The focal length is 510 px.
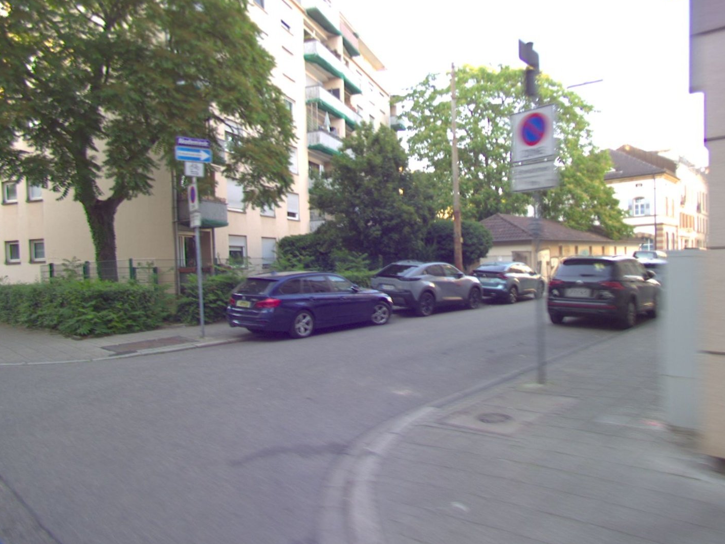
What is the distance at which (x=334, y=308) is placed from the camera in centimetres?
1192

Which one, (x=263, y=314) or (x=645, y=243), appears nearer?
(x=263, y=314)

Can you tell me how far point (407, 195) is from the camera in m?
22.3

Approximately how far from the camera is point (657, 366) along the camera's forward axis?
7084mm

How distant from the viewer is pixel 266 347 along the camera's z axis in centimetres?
1065

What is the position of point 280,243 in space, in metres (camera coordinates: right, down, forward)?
(-4.67, -1.57, 29.46)

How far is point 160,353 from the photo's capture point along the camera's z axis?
10303mm

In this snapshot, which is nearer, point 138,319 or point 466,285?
point 138,319

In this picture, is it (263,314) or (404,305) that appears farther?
(404,305)

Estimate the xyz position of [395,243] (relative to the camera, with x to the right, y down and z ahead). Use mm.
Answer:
(1369, -1145, 20853)

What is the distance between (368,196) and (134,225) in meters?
10.1

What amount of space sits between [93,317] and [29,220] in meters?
16.0

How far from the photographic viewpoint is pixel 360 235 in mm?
22398

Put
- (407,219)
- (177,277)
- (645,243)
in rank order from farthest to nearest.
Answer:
(645,243) > (177,277) > (407,219)

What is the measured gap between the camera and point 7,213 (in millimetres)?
24631

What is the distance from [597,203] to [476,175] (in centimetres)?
928

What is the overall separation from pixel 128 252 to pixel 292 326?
553 inches

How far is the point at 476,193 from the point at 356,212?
28363 millimetres

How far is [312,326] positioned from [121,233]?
14409 millimetres

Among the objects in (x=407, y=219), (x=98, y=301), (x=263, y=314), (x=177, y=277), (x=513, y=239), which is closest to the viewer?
(x=263, y=314)

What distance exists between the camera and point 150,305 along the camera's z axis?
1291cm

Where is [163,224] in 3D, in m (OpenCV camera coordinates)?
(-8.26, -1.91, 21.49)

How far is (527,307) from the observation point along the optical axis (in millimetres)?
18915
